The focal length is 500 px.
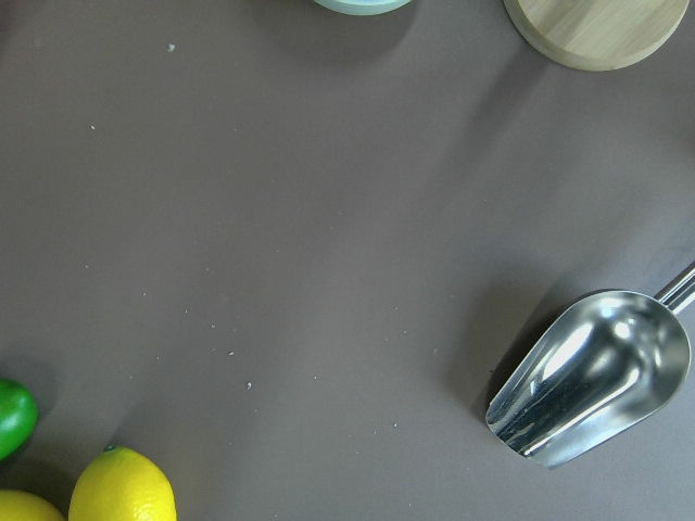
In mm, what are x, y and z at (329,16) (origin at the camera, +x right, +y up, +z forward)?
(-14, 181, 375)

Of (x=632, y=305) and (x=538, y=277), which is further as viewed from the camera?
(x=538, y=277)

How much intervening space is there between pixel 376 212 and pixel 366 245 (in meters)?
0.03

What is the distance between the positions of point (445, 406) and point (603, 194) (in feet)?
0.66

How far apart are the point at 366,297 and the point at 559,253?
0.15m

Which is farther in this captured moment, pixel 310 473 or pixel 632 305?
pixel 310 473

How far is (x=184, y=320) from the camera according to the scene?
1.220 ft

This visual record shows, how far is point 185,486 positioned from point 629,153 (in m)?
0.42

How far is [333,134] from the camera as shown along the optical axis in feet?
1.23

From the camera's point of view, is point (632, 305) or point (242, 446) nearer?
point (632, 305)

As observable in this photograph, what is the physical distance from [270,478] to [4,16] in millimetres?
393

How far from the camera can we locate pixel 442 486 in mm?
381

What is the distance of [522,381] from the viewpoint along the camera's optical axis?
1.190 feet

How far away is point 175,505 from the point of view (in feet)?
1.22

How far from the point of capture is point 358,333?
37.7cm

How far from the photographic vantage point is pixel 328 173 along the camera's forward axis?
0.38 metres

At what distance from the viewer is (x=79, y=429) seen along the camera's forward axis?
0.37 metres

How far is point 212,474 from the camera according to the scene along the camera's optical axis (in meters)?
0.37

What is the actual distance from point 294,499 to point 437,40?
1.187ft

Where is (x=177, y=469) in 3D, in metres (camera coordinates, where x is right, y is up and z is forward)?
(-0.127, -0.156, 0.373)

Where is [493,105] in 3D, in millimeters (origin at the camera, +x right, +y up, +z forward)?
(110, 116, 381)
